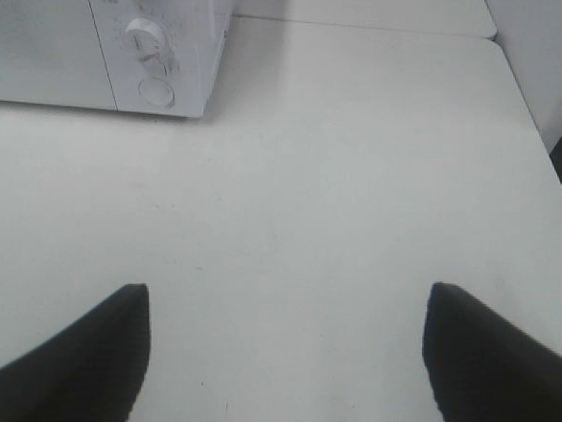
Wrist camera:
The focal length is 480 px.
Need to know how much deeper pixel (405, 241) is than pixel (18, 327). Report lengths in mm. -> 66 mm
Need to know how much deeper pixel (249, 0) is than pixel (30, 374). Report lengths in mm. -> 636 mm
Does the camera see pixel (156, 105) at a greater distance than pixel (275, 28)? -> no
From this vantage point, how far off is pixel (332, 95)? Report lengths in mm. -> 584 mm
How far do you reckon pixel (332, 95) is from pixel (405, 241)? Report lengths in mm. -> 222 mm
